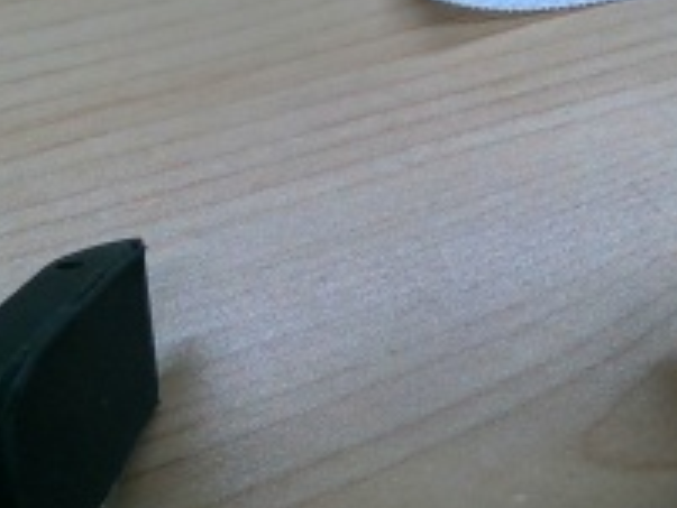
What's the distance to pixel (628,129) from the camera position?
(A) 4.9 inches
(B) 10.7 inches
(A)
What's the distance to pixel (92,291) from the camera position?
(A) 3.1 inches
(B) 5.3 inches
(A)
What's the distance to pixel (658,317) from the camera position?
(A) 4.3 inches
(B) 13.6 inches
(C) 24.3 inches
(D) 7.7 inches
(A)
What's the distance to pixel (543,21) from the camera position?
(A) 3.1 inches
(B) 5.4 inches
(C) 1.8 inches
(B)
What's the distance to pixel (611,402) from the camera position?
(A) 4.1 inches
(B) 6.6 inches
(A)
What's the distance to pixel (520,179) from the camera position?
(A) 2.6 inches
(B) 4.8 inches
(B)
